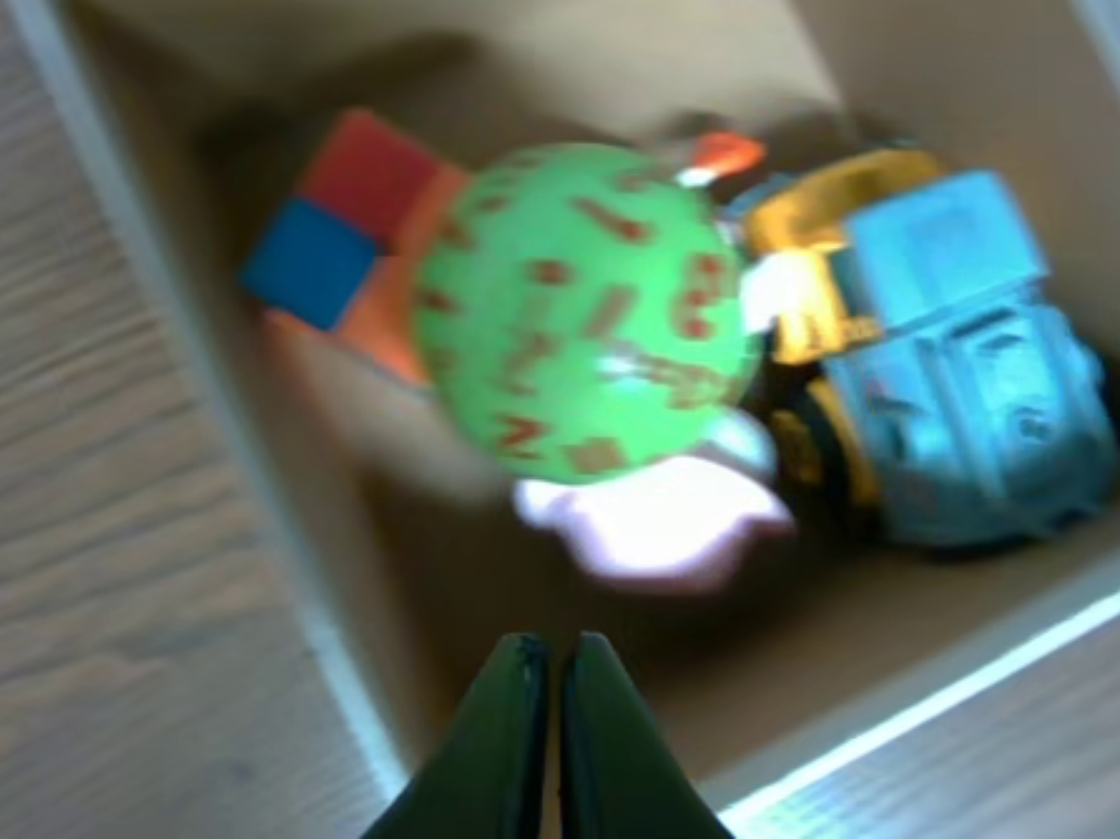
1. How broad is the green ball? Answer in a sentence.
It measures about 5.6 centimeters.
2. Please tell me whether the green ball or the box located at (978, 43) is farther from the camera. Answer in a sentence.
The box is farther.
